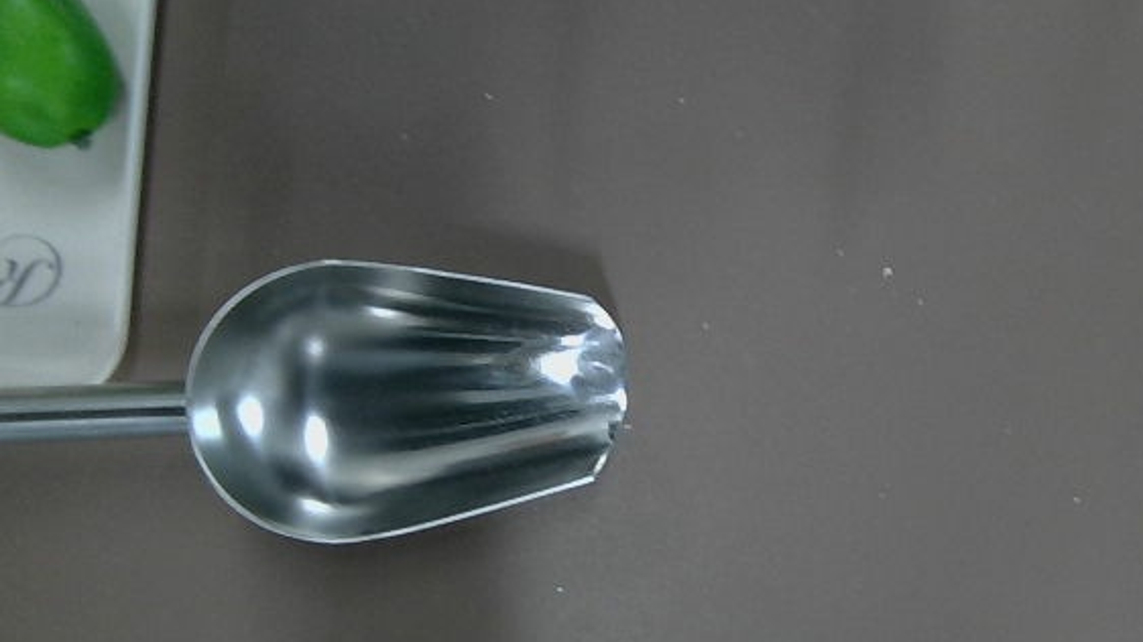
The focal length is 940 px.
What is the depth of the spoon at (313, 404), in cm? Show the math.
Real size ≈ 9.9 cm
Edges: (313, 263), (313, 541)
Apparent size = 541 − 263 = 278 px
Distance from the camera = focal length × real size / apparent size = 940 × 9.9 / 278 = 33.5 cm
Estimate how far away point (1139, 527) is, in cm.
37.4
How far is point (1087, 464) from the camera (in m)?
0.369
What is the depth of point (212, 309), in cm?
35.1
